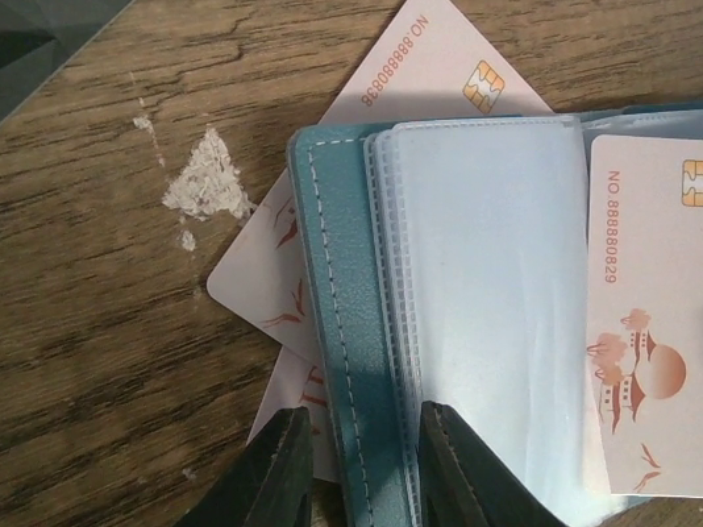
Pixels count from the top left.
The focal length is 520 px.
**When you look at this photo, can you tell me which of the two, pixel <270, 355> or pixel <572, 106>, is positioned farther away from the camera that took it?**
pixel <572, 106>

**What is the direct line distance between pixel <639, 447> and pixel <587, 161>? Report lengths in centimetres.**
6.9

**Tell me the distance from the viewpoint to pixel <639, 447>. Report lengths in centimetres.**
12.0

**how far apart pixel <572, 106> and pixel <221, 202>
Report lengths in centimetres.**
9.6

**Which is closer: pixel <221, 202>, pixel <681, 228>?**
pixel <221, 202>

